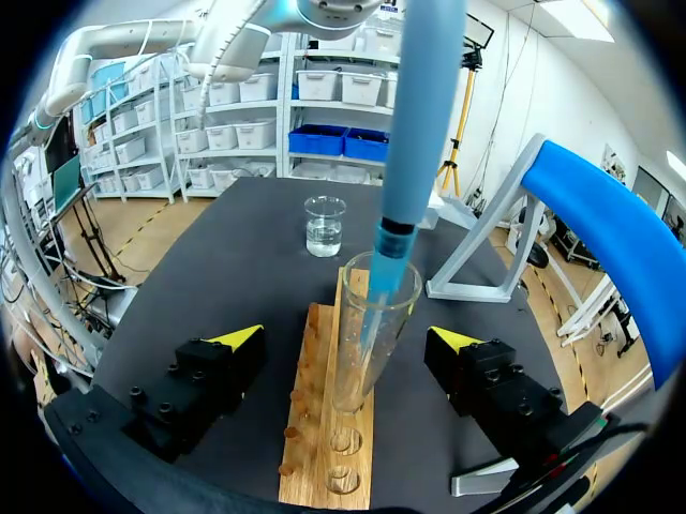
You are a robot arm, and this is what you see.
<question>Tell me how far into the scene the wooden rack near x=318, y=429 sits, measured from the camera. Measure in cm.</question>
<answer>~15.7 cm.</answer>
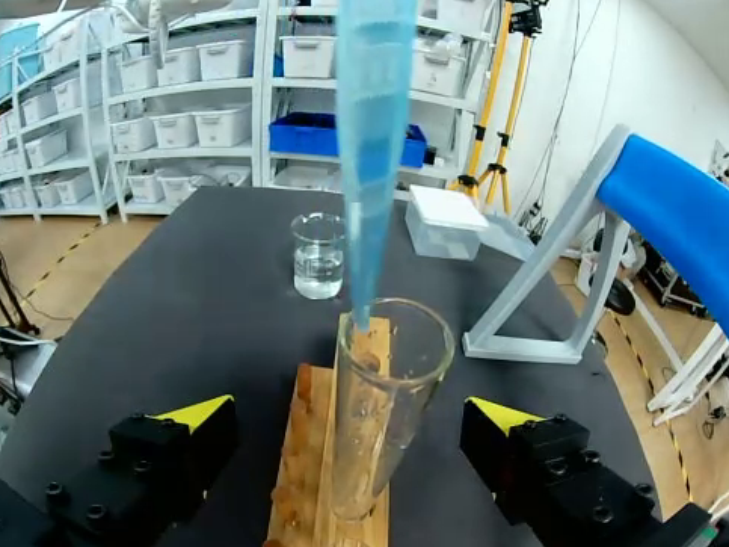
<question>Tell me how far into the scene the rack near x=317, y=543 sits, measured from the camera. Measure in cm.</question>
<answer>~14.6 cm.</answer>
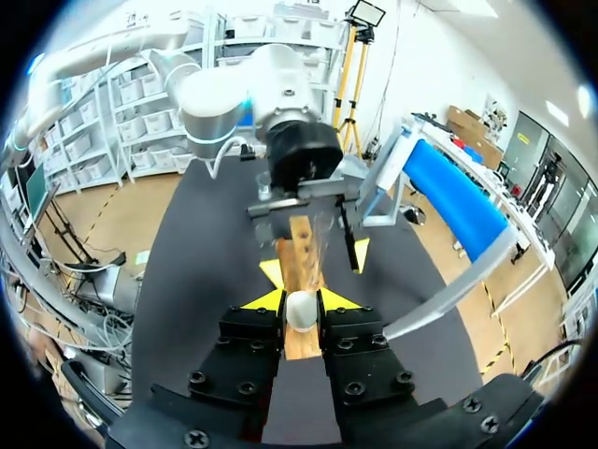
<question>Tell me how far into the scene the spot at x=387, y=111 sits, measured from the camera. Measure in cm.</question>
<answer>~222.1 cm.</answer>
